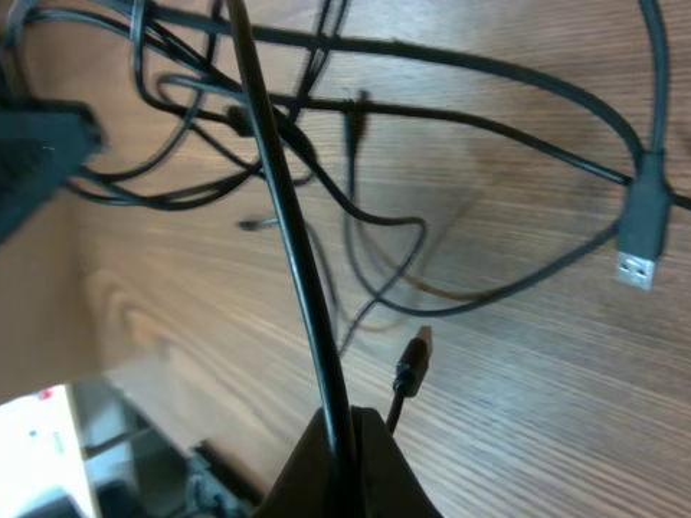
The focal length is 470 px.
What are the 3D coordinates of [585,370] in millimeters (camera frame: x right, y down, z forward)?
(115, 53, 221)

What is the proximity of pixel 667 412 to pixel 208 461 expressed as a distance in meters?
0.507

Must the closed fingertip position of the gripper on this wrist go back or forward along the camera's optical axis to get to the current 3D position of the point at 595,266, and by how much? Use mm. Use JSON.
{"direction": "forward", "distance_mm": 112}

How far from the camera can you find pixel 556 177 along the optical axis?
0.211 meters

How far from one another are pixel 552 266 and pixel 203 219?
0.339 metres

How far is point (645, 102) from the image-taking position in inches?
7.07

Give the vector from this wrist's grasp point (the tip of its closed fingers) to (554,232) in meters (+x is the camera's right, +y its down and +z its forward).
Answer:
(0.097, -0.047, 0.122)

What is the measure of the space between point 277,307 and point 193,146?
0.572 feet

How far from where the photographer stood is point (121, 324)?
0.731 meters

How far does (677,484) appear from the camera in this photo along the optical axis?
8.01 inches

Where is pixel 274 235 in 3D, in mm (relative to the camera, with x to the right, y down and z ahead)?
(-57, -19, 378)

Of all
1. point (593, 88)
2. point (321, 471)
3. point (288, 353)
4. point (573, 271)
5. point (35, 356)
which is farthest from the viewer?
point (35, 356)

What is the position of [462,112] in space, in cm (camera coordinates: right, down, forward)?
(6.0, -7.4, 23.6)

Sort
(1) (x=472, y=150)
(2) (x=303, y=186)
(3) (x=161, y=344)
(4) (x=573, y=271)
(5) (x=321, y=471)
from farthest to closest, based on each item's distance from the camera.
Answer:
(3) (x=161, y=344) → (2) (x=303, y=186) → (1) (x=472, y=150) → (4) (x=573, y=271) → (5) (x=321, y=471)

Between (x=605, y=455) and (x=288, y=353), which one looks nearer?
(x=605, y=455)

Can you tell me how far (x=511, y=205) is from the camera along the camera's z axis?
0.752 feet

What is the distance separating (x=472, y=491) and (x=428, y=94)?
24.0cm

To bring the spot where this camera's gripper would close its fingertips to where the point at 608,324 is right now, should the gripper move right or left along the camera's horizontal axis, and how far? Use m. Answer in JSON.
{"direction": "right", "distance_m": 0.118}

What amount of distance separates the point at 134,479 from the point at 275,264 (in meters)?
2.760

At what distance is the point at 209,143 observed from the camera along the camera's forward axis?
39.4cm

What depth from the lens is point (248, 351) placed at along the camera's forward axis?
0.457 meters

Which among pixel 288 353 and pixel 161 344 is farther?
pixel 161 344

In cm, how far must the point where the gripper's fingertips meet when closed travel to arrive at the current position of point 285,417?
36.3

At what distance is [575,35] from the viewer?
0.192 meters

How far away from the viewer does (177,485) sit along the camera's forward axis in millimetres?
2747

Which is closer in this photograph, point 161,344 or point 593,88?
point 593,88

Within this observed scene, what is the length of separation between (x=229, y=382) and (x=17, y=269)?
50.2 cm
